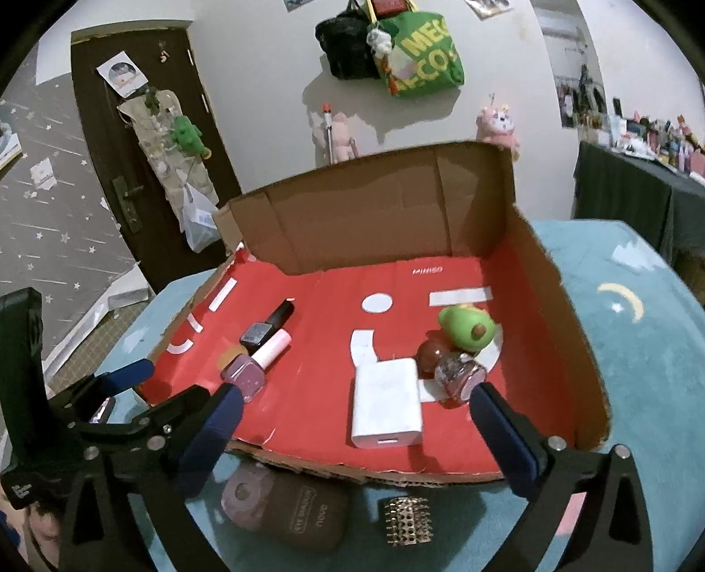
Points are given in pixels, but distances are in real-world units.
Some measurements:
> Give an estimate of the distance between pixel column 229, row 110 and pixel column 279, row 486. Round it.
167 cm or so.
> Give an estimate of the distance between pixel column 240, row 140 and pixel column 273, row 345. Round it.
149 cm or so.
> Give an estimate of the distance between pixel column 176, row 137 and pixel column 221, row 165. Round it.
37 cm or so.
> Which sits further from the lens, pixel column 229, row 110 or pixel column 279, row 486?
That would be pixel column 229, row 110.
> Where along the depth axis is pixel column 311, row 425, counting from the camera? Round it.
Roughly 19 cm.
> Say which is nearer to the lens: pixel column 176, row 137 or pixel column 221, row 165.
Pretty sure it's pixel column 176, row 137.
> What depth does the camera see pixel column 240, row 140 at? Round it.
Somewhere near 131 cm.
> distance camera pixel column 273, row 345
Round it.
The depth is 25 cm.
